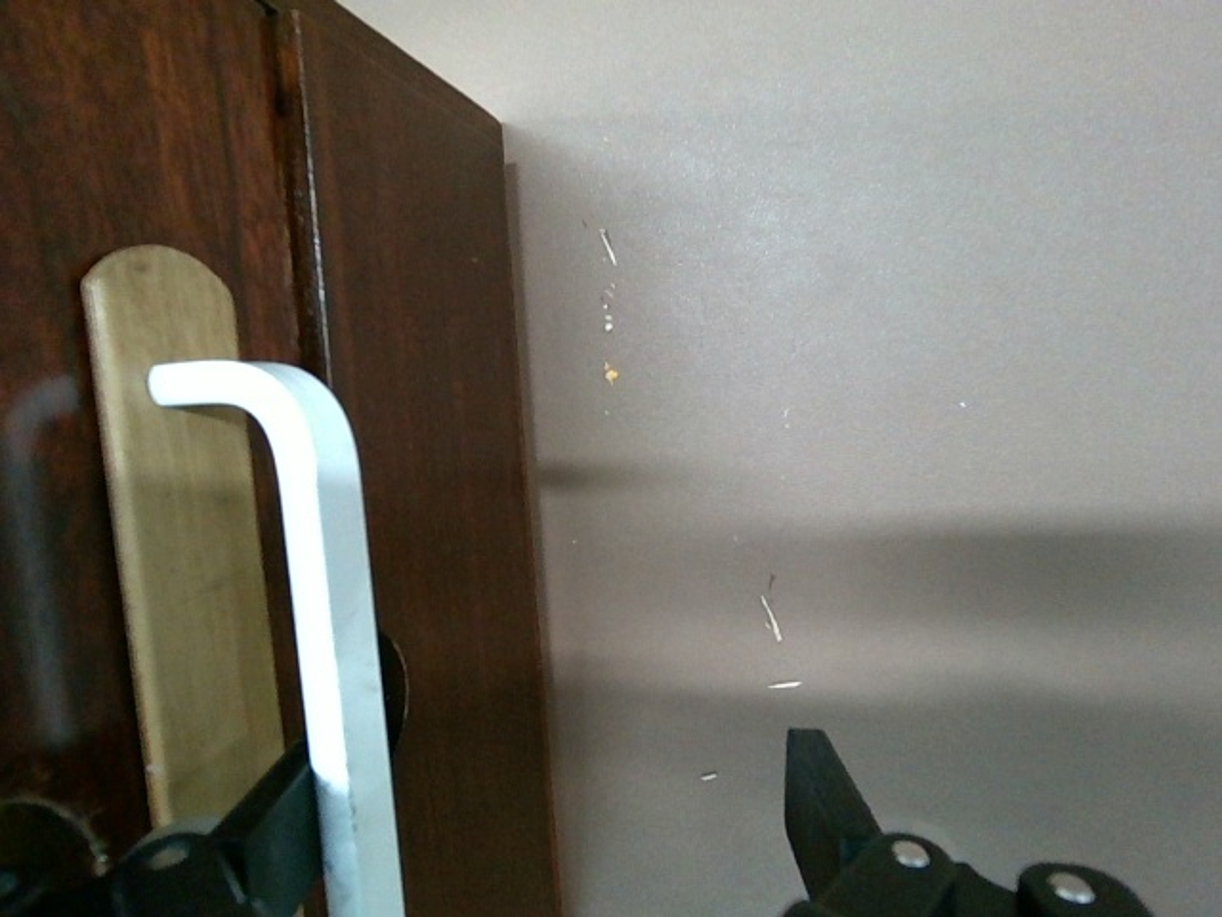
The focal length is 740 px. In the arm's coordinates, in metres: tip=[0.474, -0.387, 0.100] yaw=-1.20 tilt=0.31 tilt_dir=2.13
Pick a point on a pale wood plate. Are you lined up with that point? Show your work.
Pale wood plate: at (180, 572)
Where the gripper would land: (680, 595)
Error right in the picture ≈ -0.053 m
Error up in the picture ≈ 0.049 m
Picture right, in the arm's axes = (cos(yaw), sin(yaw)) = (cos(-1.20), sin(-1.20)) = (0.362, -0.932)
Picture up, in the arm's axes = (-sin(yaw), cos(yaw)) = (0.932, 0.362)
Move = error right · picture right + error up · picture up = -0.053 · (0.362, -0.932) + 0.049 · (0.932, 0.362) = (0.026, 0.067) m
Goal = tip + move = (0.474, -0.387) + (0.026, 0.067) = (0.500, -0.320) m
Distance to move = √(0.026² + 0.067²) = 0.072 m
Lined up (within 0.02 m)? 0.072 ≥ 0.02, so no
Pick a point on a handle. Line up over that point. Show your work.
Handle: at (338, 612)
Where the gripper would land: (680, 595)
Error right in the picture ≈ -0.023 m
Error up in the picture ≈ 0.044 m (measured parallel to the ground, though from here the point appears below the landing spot)
Picture right, in the arm's axes = (cos(yaw), sin(yaw)) = (cos(-1.20), sin(-1.20)) = (0.362, -0.932)
Picture up, in the arm's axes = (-sin(yaw), cos(yaw)) = (0.932, 0.362)
Move = error right · picture right + error up · picture up = -0.023 · (0.362, -0.932) + 0.044 · (0.932, 0.362) = (0.033, 0.037) m
Goal = tip + move = (0.474, -0.387) + (0.033, 0.037) = (0.507, -0.350) m
Distance to move = √(0.033² + 0.037²) = 0.050 m
Lined up before the move (within 0.02 m)? 0.050 ≥ 0.02, so no
